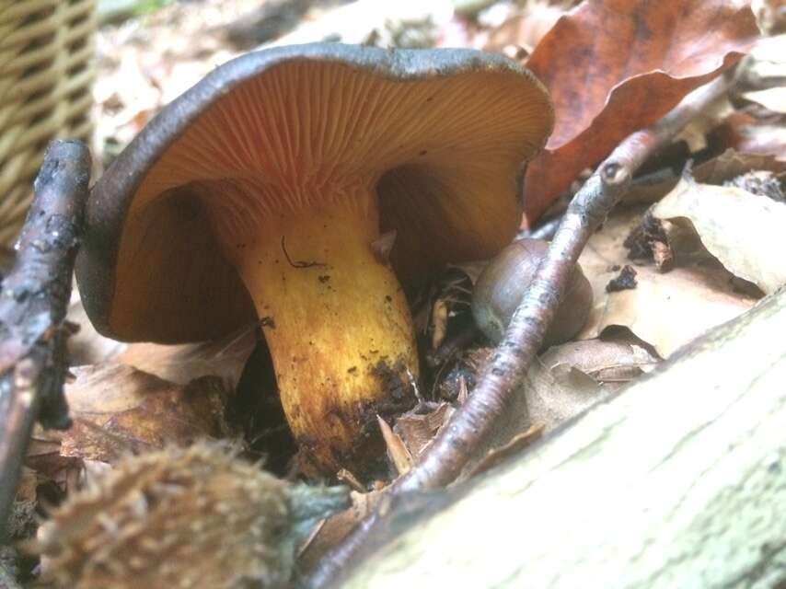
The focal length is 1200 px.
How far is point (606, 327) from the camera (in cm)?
16.2
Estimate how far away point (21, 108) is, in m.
0.192
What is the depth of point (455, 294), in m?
0.180
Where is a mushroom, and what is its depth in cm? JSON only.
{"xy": [313, 216], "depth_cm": 16.4}
